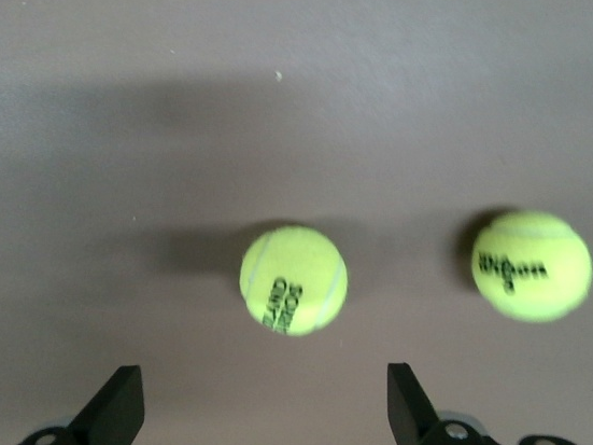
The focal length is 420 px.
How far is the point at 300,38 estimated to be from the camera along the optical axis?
0.251 metres

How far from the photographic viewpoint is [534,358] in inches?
12.72

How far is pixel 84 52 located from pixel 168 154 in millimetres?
78

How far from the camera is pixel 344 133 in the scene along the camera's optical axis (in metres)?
0.269

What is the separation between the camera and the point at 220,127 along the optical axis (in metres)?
0.266

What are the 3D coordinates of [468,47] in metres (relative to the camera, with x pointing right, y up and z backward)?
(0.106, 0.107, -0.254)

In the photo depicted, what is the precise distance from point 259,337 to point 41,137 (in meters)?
0.202

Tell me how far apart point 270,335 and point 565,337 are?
22.6 cm

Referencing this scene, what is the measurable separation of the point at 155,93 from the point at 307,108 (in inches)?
3.76

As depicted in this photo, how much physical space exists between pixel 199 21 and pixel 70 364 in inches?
10.49

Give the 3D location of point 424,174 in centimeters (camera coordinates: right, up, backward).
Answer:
(8.5, 3.2, -27.8)

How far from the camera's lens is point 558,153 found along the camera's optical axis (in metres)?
0.275

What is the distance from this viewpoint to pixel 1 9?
0.793 feet

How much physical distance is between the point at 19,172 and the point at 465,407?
1.224ft

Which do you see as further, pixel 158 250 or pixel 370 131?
pixel 158 250

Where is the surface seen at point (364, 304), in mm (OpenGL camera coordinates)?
(50, -60, -306)

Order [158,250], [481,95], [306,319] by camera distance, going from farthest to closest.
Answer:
[158,250] > [481,95] > [306,319]

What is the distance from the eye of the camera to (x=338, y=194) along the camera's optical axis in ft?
0.921

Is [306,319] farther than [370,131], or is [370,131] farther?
[370,131]

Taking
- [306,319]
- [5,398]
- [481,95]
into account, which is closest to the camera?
[306,319]

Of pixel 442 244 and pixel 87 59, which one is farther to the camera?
pixel 442 244

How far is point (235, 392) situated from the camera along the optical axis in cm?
32.7

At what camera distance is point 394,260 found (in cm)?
29.6
